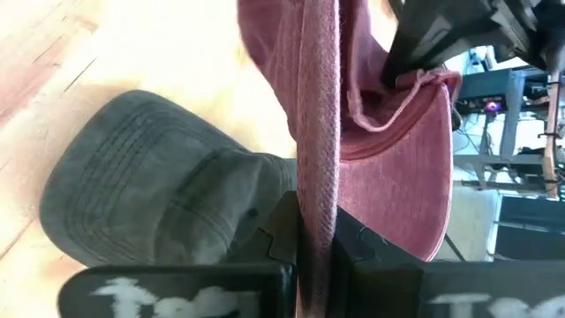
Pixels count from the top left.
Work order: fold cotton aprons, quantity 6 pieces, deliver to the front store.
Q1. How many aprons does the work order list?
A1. 6 pieces

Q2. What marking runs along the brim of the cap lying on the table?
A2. Curved rows of stitching

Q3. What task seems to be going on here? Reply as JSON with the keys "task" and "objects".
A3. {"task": "handling or stacking caps", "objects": ["maroon cap", "dark grey cap"]}

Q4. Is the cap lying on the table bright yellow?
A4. No, it's dark grey.

Q5. How far does the grey cap at (168, 194) lie from the point of view of this shot? Roughly is fine.
A5. Roughly 21 cm

